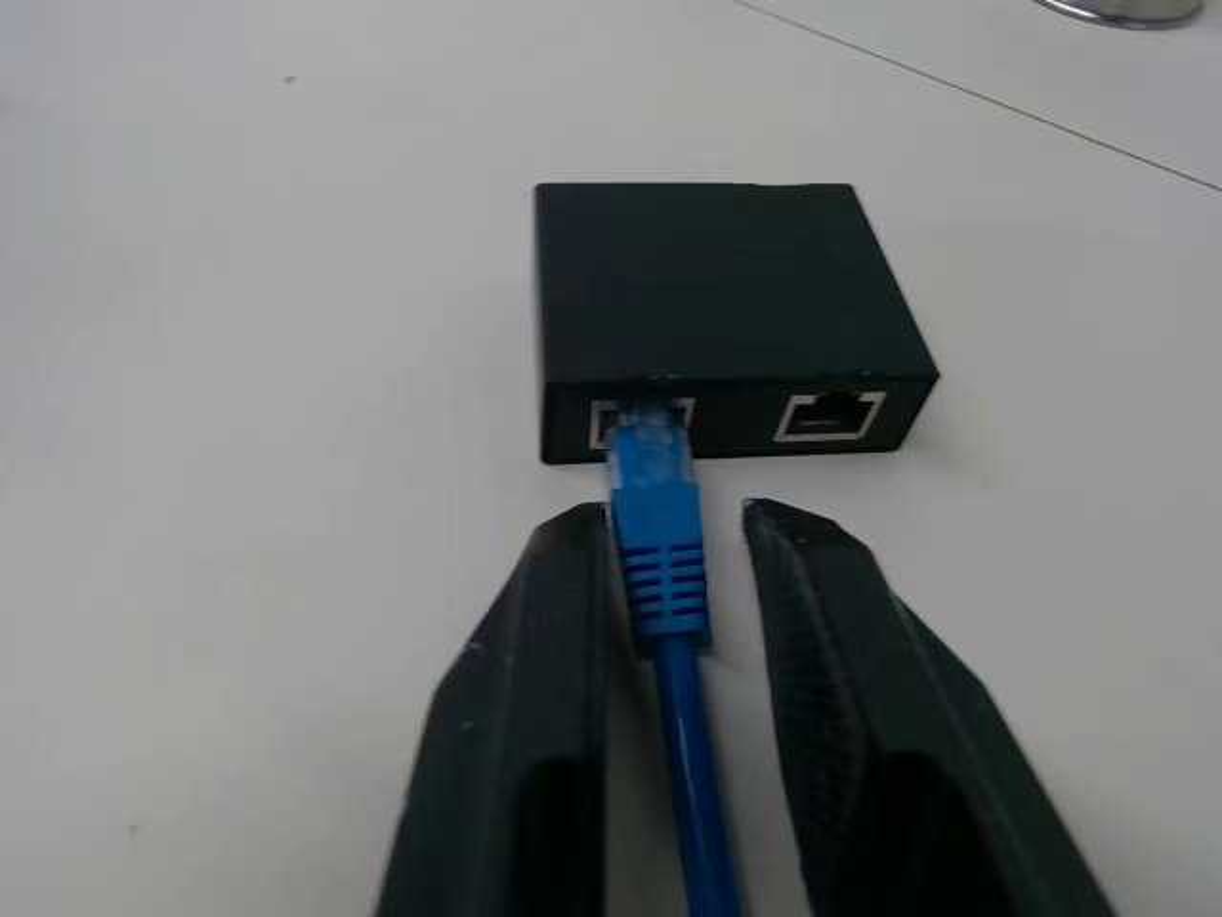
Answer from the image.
### Planning a pinch grasp on the small black box: how wide is it, in metres? A rough figure will do. Tell me briefly.
Looks like 0.06m.

### the depth at the small black box, in metres? A rough figure will do. Tell me briefly.
Approximately 0.12m.

